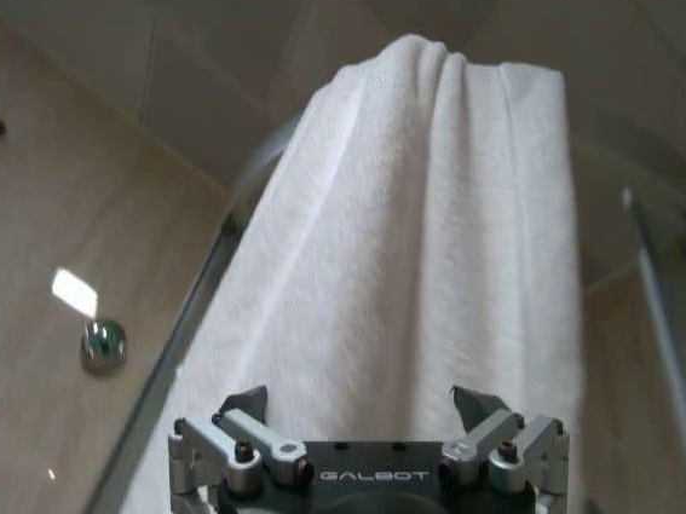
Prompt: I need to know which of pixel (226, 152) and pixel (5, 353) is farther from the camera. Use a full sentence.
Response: Of pixel (226, 152) and pixel (5, 353), the one farther from the camera is pixel (226, 152).

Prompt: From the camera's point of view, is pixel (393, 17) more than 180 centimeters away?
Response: Nope.

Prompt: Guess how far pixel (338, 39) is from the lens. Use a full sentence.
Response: The depth of pixel (338, 39) is 84.1 centimeters.

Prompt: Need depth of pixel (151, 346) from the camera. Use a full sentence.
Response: The depth at pixel (151, 346) is 88.7 centimeters.

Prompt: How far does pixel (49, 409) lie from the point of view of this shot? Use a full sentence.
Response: The photo places pixel (49, 409) at a depth of 75.5 centimeters.

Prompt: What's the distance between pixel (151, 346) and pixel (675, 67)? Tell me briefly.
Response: Straight-line distance, pixel (151, 346) to pixel (675, 67): 112.3 centimeters.

